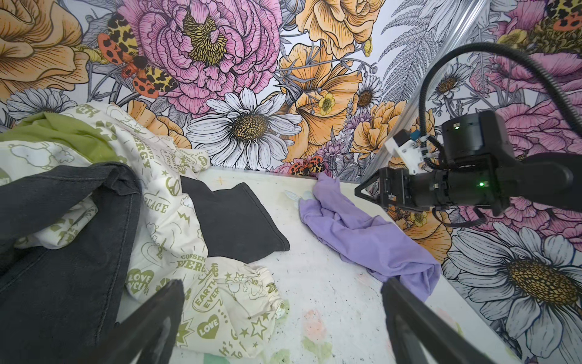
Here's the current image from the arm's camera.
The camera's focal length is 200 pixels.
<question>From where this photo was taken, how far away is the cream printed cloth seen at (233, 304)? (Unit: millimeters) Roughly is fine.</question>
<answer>316</answer>
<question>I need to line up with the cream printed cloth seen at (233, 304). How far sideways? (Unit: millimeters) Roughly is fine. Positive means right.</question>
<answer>-76</answer>
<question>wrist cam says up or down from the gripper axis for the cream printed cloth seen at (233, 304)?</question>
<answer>down</answer>
